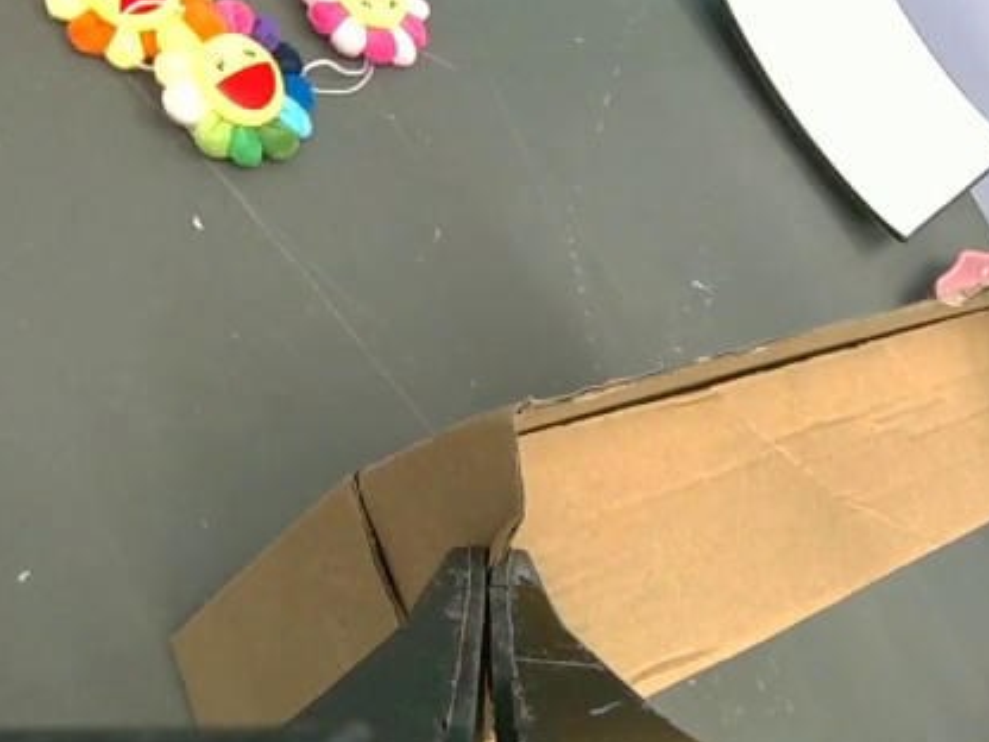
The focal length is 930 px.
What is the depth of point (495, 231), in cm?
46.1
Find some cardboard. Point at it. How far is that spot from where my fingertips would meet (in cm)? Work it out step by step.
Where the fingertips would meet: at (488, 573), depth ~ 14.9 cm
Cardboard: at (695, 505), depth ~ 21.2 cm
Ahead = object depth - fingertip depth = 21.2 - 14.9 = 6.3 cm
Right of the fingertips ~ 4.8 cm
Down from the fingertips ~ -0.7 cm
Distance = sqrt(ahead**2 + right**2 + down**2) = sqrt(6.3**2 + 4.8**2 + (-0.7)**2) = 8.0 cm
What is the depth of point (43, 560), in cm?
31.4
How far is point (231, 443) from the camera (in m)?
0.36
